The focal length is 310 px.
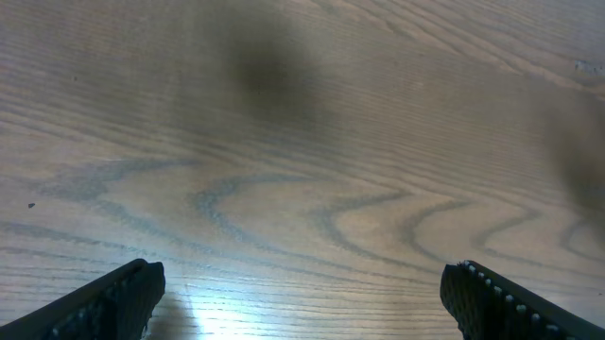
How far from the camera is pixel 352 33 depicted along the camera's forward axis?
0.332m

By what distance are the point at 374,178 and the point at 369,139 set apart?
4.1 cm

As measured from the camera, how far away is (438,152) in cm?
34.7

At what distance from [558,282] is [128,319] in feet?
1.576

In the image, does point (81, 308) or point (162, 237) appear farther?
point (162, 237)

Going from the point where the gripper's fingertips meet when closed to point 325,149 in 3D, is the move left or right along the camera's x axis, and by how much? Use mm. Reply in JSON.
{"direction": "right", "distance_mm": 22}

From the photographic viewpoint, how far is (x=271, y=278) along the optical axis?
0.277m

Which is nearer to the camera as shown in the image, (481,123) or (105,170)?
(105,170)

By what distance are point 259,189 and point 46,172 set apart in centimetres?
16.6

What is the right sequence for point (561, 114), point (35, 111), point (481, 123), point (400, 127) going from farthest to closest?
point (561, 114), point (481, 123), point (400, 127), point (35, 111)

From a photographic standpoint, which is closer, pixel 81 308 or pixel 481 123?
pixel 81 308

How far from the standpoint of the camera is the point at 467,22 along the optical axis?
38.4 centimetres

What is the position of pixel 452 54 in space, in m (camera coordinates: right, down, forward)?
(0.179, -0.141, 0.370)

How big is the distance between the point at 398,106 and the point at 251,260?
22.3cm

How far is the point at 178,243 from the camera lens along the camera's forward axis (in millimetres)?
257

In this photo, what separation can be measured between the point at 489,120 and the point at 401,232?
187 millimetres

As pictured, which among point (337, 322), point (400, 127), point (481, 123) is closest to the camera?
point (337, 322)

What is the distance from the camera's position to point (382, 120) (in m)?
0.330

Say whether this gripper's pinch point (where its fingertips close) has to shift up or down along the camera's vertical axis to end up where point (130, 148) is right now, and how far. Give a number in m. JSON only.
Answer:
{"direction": "up", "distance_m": 0.052}

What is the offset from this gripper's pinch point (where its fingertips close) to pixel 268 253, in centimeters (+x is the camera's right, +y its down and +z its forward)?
(-3.1, 4.2, 18.4)

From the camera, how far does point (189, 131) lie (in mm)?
270

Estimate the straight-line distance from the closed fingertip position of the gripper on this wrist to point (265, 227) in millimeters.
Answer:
189

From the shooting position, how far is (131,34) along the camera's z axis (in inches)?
10.43

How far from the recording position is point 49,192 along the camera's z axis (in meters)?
0.234

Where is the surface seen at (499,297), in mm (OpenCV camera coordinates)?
(47, 30, 73)

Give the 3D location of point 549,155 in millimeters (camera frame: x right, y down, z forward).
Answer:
(323, -20, 401)

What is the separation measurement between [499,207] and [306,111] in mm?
260
